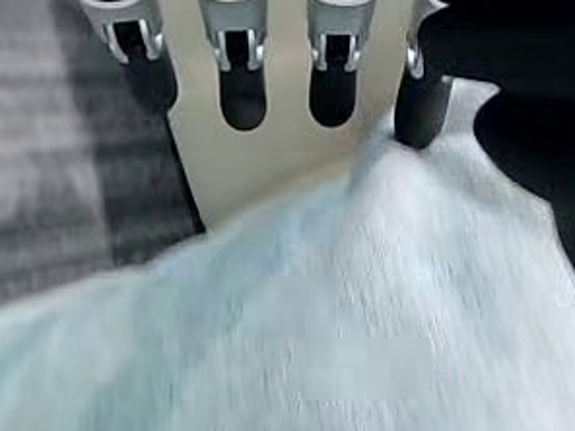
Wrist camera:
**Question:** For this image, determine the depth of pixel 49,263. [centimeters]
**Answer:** 47.1 centimeters

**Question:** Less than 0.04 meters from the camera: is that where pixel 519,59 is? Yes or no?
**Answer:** no

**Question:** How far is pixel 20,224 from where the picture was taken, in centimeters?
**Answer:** 46.6 centimeters

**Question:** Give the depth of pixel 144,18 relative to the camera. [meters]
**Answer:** 0.144 meters

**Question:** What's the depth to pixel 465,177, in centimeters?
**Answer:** 17.2 centimeters

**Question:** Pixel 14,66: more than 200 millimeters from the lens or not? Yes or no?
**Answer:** yes

